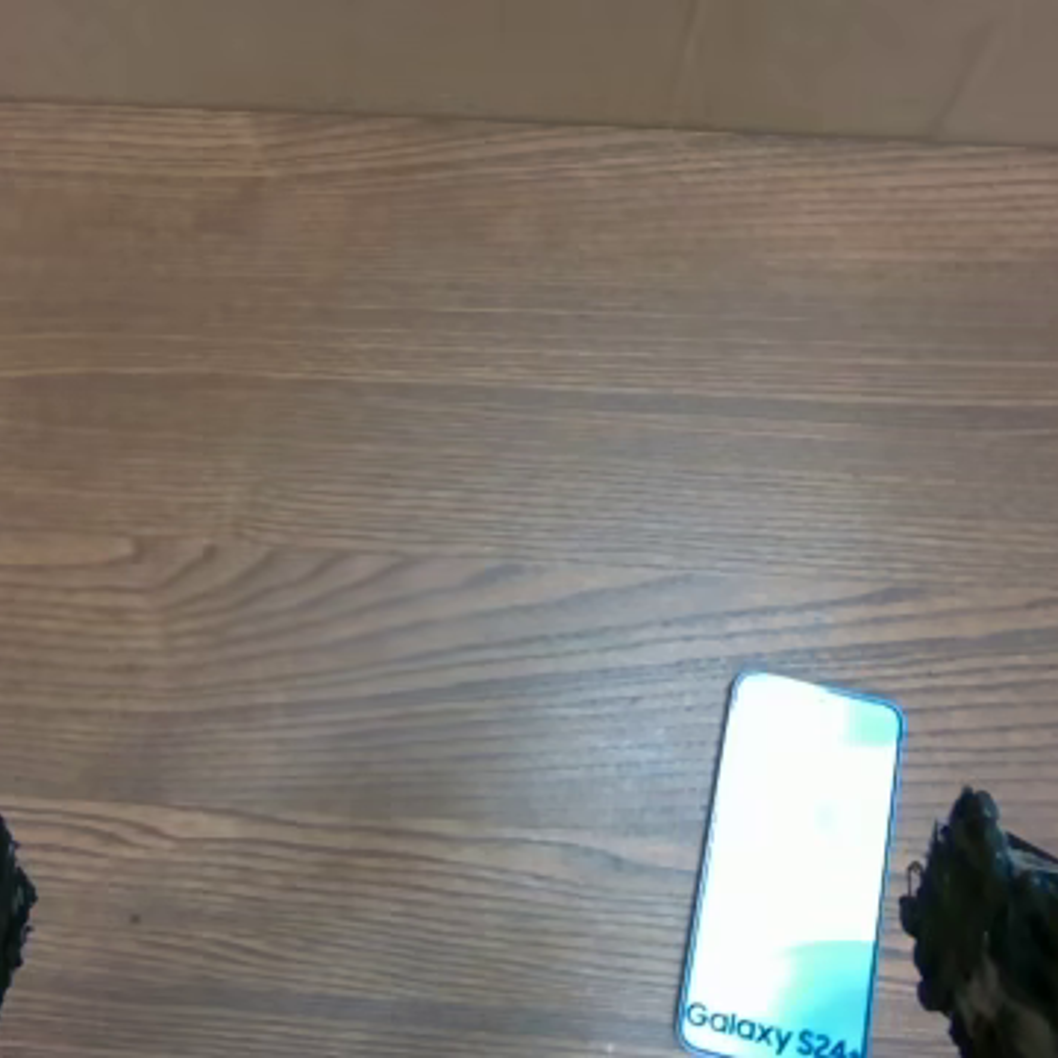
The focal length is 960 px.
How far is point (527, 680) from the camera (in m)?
0.435
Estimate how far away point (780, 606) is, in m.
0.444
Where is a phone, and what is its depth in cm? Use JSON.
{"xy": [789, 906], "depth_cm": 39.8}
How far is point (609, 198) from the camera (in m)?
0.513
